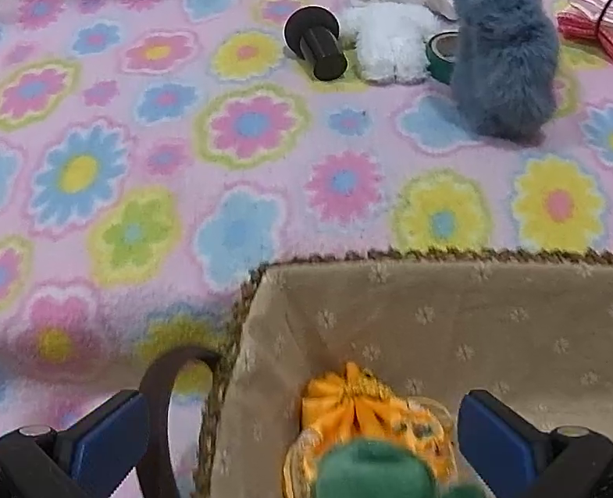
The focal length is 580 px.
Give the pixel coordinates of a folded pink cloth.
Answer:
(611, 20)

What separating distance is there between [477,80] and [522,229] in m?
0.08

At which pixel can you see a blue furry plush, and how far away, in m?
[505, 58], 0.276 m

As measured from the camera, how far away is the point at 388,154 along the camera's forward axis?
0.31 metres

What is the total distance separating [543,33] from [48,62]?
347mm

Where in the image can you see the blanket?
[146,160]

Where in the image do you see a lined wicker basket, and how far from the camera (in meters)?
(535, 318), 0.263 meters

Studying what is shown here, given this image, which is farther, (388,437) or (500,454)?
(388,437)

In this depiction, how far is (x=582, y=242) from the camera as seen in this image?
0.28 metres

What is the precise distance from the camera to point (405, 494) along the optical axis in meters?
0.18

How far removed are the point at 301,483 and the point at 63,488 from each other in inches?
6.97

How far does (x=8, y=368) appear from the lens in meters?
0.29

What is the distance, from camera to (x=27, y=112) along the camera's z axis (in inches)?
14.24

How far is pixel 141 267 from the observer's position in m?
0.29

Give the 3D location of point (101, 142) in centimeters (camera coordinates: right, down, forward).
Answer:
(-12.8, -6.7, 34.3)

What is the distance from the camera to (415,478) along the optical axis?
184mm

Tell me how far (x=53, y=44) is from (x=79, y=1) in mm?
55

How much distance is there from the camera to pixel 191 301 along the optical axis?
0.28 meters

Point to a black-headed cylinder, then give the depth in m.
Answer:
[312,39], 0.374 m

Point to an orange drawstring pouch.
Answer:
(365, 428)

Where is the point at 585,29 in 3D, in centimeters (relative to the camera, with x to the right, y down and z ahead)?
(21.1, -16.8, 38.4)

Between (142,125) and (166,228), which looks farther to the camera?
(142,125)

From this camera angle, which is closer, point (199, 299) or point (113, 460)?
point (113, 460)
